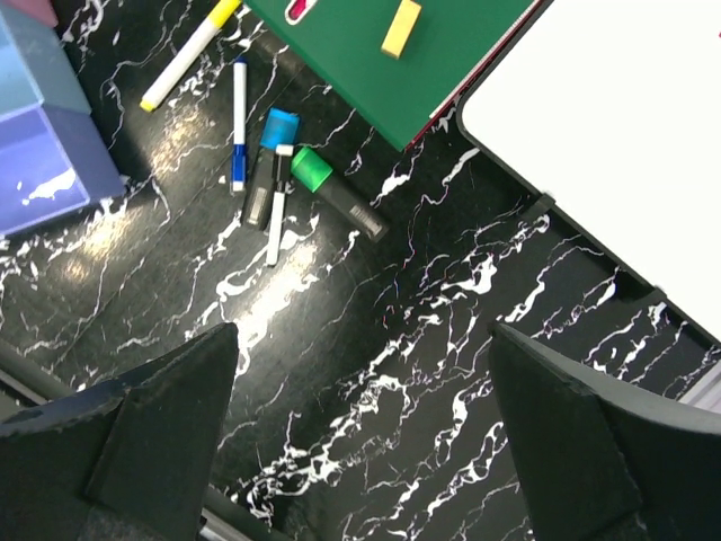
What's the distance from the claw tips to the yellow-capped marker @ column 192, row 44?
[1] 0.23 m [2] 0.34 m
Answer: 2
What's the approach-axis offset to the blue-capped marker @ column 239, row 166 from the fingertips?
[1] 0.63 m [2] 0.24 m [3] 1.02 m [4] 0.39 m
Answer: 2
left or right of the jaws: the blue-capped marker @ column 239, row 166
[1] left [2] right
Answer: 1
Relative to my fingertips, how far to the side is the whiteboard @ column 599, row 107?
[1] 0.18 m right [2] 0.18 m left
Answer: 1
